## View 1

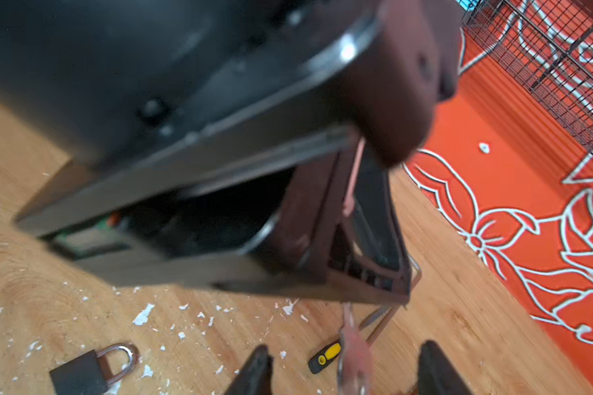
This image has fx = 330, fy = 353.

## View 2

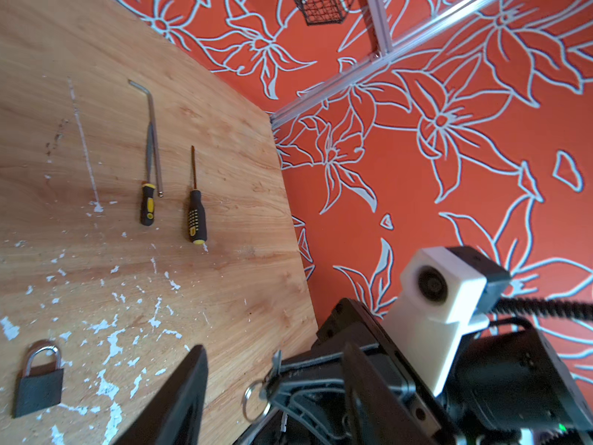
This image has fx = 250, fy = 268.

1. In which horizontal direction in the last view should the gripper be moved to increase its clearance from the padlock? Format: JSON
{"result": "right"}
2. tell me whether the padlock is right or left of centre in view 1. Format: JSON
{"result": "left"}
